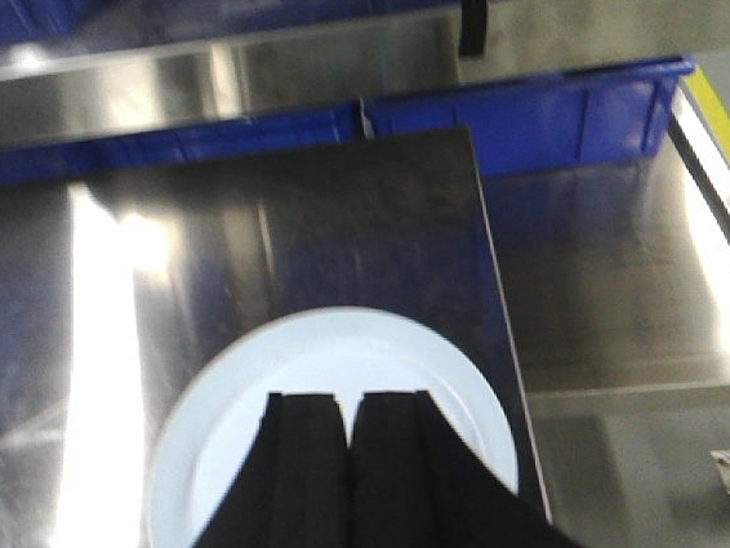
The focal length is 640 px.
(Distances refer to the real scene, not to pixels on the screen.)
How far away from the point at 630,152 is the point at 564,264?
0.839 feet

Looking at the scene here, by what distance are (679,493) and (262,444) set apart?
1.167 metres

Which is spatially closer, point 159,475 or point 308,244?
point 159,475

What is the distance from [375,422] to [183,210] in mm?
427

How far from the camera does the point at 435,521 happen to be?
0.083 m

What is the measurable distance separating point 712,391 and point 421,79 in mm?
572

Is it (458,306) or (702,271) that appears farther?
(702,271)

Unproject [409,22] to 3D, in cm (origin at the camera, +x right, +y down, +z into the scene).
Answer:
(2.9, -16.3, 41.6)

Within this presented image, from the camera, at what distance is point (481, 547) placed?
0.074 metres

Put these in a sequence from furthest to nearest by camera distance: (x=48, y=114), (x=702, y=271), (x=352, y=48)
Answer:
(x=702, y=271) > (x=48, y=114) > (x=352, y=48)

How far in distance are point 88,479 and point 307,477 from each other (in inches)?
12.21

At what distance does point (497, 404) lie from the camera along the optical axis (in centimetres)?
33.1

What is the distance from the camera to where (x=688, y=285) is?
89.5 cm

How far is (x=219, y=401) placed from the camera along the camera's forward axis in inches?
14.26

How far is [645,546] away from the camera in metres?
1.045

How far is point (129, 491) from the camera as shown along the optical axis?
0.344m

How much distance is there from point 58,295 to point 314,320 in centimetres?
20.0

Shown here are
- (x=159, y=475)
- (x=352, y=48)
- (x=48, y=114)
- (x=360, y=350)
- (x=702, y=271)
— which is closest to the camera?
(x=159, y=475)

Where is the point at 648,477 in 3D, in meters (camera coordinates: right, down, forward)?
(0.474, 0.342, 1.112)

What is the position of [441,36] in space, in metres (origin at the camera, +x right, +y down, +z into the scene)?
(0.050, -0.156, 0.422)

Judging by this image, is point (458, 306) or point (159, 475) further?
point (458, 306)

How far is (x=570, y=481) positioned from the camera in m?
1.133

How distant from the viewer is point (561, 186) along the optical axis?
1.078 metres
